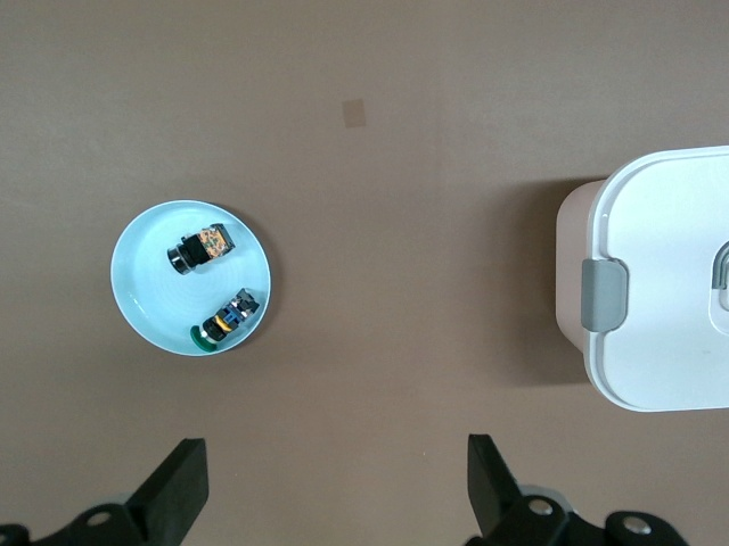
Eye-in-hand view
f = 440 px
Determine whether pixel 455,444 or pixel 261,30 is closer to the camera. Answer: pixel 261,30
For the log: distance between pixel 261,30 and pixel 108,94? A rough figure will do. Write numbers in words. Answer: nineteen centimetres
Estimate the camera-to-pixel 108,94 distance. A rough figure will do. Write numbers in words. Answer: forty-nine centimetres
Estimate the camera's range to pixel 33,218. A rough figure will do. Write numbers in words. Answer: fifty-one centimetres
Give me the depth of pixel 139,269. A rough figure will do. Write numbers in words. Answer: fifty-two centimetres
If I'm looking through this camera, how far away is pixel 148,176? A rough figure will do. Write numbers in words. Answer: fifty-one centimetres
